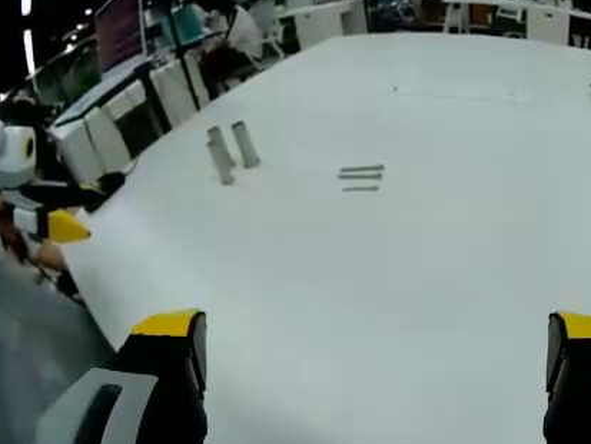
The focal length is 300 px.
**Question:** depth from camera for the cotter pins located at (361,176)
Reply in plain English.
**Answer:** In this image, the depth of the cotter pins located at (361,176) is roughly 13.5in.

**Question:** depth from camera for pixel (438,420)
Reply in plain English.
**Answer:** In this image, the depth of pixel (438,420) is roughly 5.8in.

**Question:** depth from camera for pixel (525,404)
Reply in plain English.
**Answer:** In this image, the depth of pixel (525,404) is roughly 5.0in.

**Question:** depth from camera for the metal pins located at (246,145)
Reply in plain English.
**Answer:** In this image, the depth of the metal pins located at (246,145) is roughly 16.1in.

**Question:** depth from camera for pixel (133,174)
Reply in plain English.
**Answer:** In this image, the depth of pixel (133,174) is roughly 21.8in.

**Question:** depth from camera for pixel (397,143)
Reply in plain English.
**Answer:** In this image, the depth of pixel (397,143) is roughly 14.7in.

